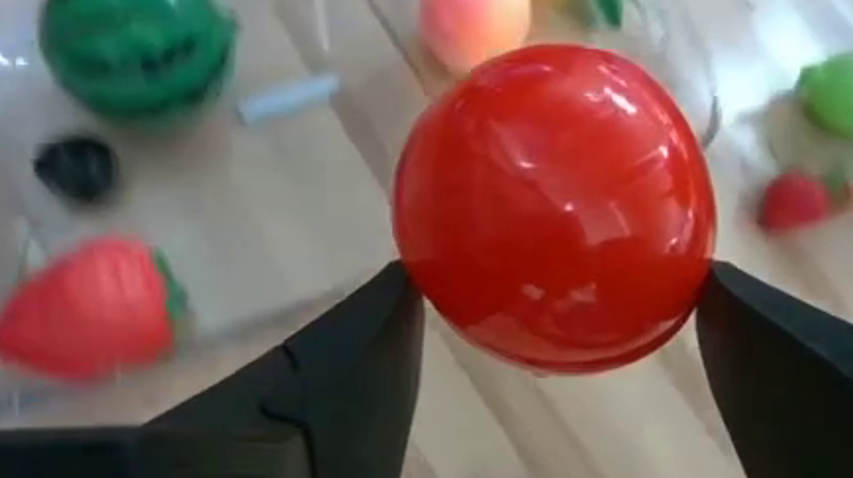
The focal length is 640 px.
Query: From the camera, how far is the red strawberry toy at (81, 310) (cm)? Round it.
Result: 18
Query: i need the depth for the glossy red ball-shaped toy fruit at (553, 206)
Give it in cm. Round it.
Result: 9
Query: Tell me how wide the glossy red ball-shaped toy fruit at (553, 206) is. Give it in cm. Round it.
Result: 5
